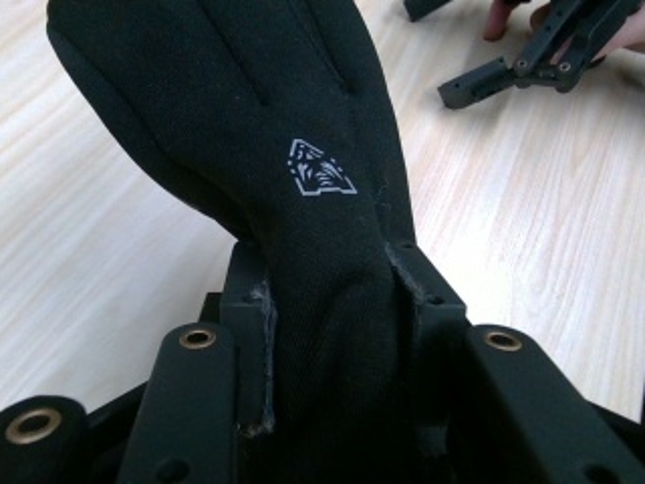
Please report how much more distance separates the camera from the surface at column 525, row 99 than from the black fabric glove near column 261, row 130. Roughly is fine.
roughly 238 mm
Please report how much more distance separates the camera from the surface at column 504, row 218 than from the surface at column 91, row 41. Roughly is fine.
roughly 191 mm
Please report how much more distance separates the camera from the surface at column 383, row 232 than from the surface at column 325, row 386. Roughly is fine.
roughly 21 mm
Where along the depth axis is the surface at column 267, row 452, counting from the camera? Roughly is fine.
roughly 83 mm
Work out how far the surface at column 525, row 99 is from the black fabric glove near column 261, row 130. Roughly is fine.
roughly 296 mm
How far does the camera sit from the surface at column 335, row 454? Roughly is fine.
roughly 81 mm
